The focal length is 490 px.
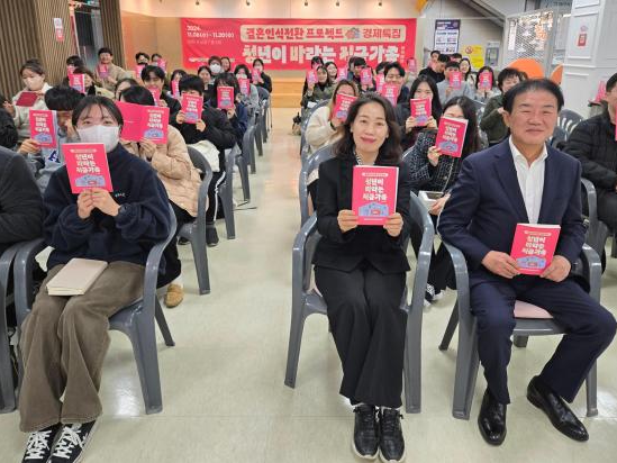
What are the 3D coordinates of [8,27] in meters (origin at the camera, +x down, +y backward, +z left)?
(-2.58, -6.34, 3.80)

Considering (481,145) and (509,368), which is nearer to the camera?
(509,368)

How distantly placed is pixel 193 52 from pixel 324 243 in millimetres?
11441

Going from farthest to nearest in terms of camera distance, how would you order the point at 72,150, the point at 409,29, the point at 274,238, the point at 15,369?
the point at 409,29
the point at 274,238
the point at 15,369
the point at 72,150

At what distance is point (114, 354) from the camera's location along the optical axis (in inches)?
93.8

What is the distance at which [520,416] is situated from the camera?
1.97 m

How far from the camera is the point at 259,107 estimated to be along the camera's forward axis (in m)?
6.55

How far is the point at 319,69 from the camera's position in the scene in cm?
718

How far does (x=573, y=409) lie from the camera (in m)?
2.02

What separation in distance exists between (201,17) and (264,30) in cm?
175

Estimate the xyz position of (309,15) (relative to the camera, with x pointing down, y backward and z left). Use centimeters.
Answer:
(-560, -1280, -3)

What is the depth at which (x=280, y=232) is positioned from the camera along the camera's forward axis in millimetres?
4014

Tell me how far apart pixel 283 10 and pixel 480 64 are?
205 inches

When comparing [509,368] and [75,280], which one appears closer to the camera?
[75,280]

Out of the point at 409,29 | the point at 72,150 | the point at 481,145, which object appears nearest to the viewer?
the point at 72,150

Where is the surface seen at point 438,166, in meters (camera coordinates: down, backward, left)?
(-0.39, -2.93, -0.78)

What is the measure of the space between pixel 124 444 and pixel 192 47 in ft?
38.8

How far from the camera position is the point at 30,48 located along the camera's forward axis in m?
6.48

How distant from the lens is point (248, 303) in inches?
113

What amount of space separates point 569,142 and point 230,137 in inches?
97.7

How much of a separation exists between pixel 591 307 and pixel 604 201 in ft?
4.55

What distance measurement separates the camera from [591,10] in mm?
6725

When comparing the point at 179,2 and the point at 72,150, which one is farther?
the point at 179,2
